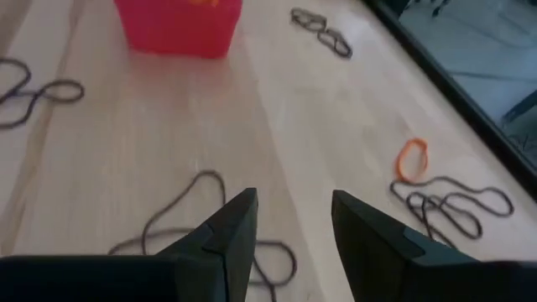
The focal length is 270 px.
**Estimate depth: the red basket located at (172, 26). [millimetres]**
~279 mm

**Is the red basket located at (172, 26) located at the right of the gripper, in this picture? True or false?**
false

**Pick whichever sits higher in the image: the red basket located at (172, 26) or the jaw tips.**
the red basket located at (172, 26)

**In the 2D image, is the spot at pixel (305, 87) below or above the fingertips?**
above

